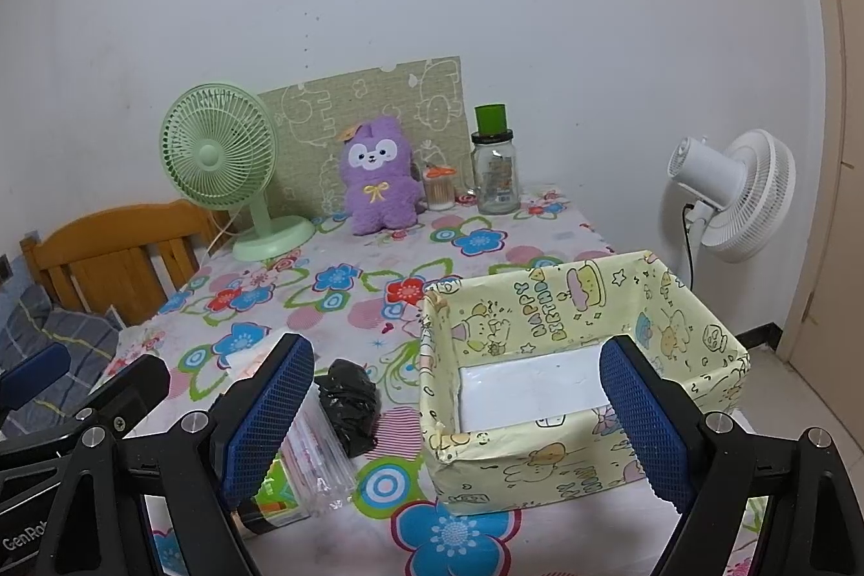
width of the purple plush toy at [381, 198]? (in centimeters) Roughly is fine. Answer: 12 cm
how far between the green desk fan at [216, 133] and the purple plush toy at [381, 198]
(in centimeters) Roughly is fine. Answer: 30 cm
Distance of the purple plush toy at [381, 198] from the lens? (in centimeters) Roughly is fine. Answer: 67 cm
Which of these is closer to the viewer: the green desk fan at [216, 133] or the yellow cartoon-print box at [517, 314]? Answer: The yellow cartoon-print box
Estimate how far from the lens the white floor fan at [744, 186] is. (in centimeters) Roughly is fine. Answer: 63 cm
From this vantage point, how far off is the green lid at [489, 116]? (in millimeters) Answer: 637 mm
